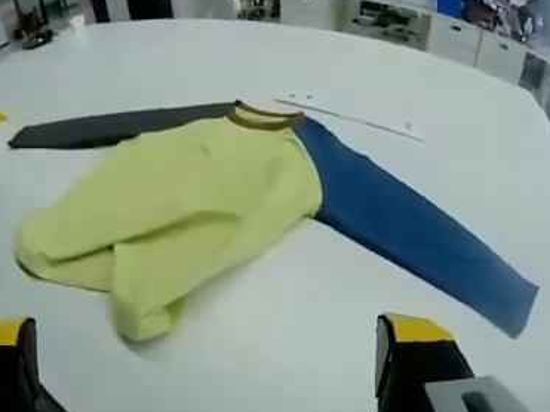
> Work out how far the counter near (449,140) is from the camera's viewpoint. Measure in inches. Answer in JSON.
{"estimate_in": 19.8}
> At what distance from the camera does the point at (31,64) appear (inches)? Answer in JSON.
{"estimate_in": 34.9}
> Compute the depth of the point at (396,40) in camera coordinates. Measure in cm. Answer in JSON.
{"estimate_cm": 344.5}
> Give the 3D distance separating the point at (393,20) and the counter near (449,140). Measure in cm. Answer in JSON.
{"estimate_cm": 445.9}
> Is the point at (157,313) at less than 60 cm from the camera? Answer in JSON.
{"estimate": true}
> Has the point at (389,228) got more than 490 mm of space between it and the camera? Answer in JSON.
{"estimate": false}
